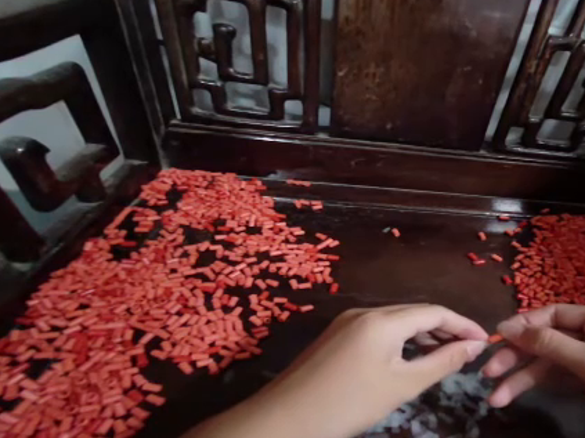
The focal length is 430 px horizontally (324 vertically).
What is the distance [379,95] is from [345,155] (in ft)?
0.320

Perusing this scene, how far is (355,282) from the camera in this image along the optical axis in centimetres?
39.6

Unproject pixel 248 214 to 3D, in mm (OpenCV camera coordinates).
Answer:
(-40, -4, 492)

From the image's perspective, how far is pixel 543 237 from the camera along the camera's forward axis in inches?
17.33

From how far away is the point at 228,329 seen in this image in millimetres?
353

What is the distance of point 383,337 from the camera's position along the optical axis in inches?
8.69

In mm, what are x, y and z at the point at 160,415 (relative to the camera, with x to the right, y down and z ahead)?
(-80, 169, 300)

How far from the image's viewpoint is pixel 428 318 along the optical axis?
0.236 meters

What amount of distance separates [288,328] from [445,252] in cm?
19.2

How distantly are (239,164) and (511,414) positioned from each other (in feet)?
1.466

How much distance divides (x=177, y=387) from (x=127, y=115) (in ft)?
1.180

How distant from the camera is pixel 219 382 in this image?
318 millimetres

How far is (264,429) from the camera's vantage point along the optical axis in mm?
200

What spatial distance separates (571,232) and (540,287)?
0.429 ft

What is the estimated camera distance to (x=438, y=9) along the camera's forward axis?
1.289 ft

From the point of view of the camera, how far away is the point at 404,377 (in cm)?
21.5

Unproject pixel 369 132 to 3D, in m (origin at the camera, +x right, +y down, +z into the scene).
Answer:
(0.090, -0.129, 0.496)
